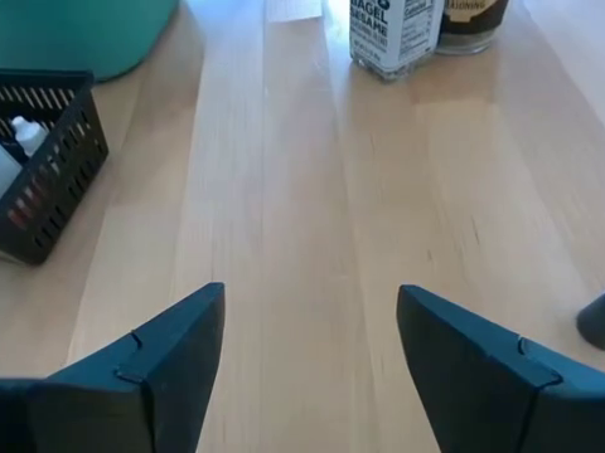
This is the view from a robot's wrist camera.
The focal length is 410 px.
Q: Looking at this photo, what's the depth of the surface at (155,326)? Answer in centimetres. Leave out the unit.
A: 7.6
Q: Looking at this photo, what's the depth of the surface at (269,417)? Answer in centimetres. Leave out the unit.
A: 16.3
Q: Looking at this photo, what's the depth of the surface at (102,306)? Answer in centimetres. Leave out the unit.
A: 19.7
